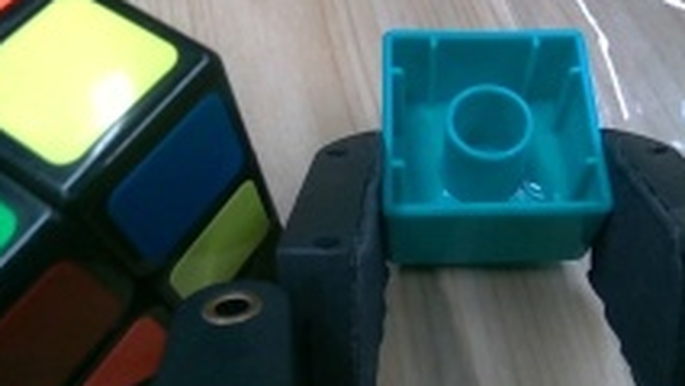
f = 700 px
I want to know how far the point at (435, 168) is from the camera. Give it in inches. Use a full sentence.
Relative to the camera, the point at (435, 168) sits at a depth of 3.9in.
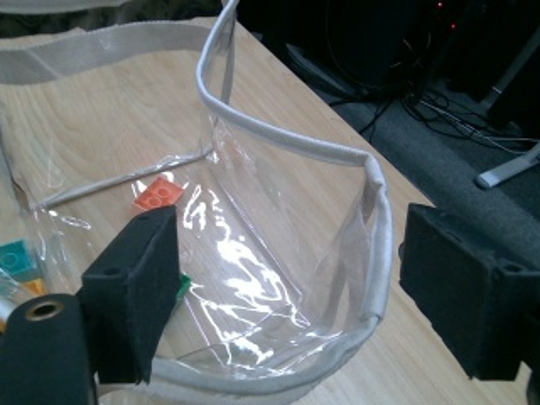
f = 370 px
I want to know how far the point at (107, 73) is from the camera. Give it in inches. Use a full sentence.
Relative to the camera, the point at (107, 73) sits at a depth of 19.6in.
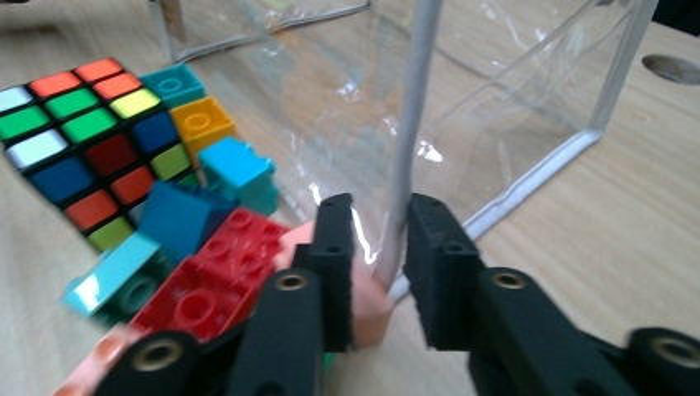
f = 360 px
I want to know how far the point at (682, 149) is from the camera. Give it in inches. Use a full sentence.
Relative to the camera, the point at (682, 149) sits at a depth of 9.3in.
